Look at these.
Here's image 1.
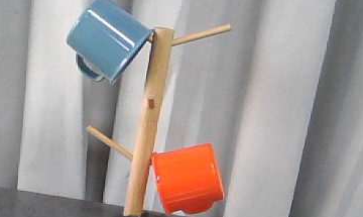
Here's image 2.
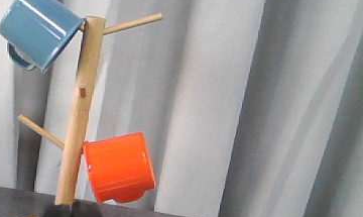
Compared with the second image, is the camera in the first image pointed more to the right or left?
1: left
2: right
1
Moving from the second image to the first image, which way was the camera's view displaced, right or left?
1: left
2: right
1
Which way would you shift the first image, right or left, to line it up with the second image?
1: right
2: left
2
